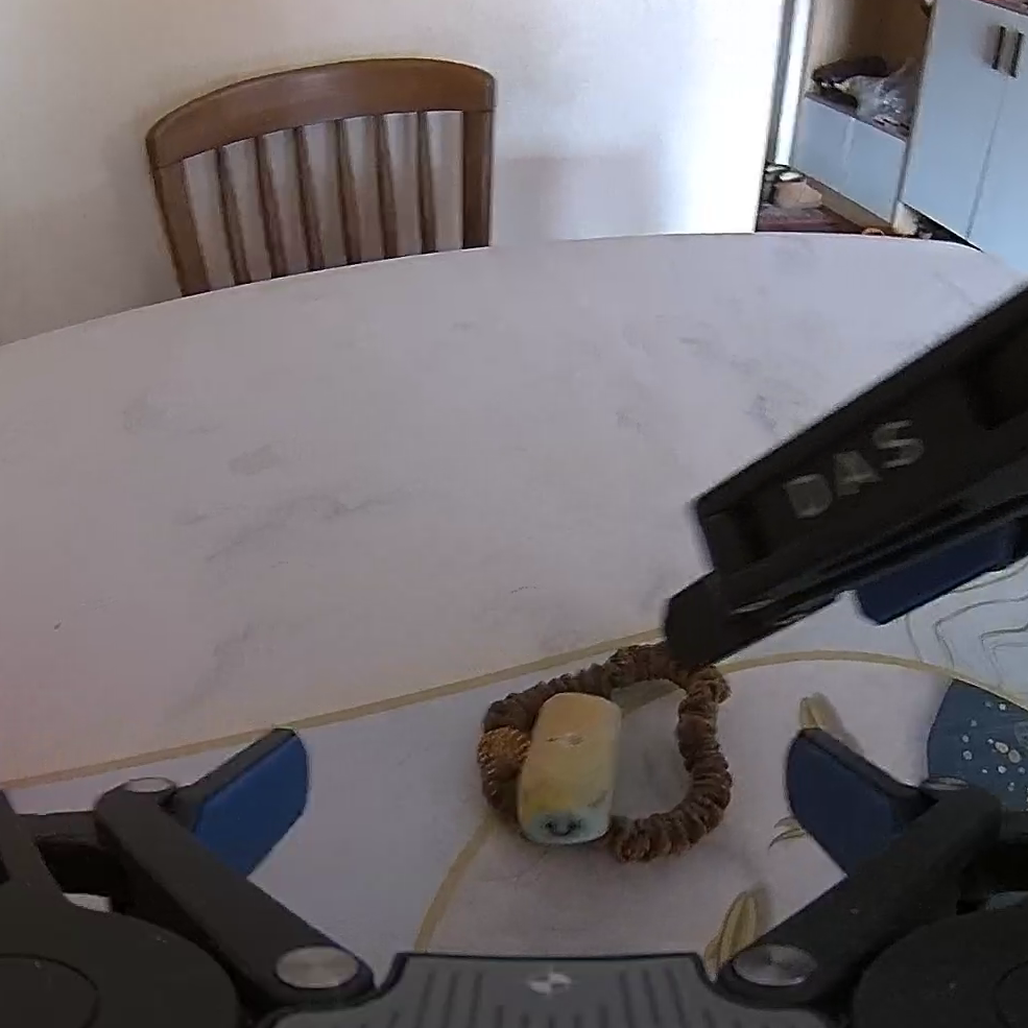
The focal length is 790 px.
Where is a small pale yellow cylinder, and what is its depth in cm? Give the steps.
Position in the image: (569, 766)
Edges: (524, 763), (615, 775)
Apparent size = sqrt((615 - 524)^2 + (775 - 763)^2) = 92 px
Real size: about 2.2 cm
Distance = focal length * real size / apparent size = 790 * 2.2 / 92 = 18.9 cm
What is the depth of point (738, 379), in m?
0.357
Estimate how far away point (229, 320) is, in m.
0.388
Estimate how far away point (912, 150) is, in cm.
212.1
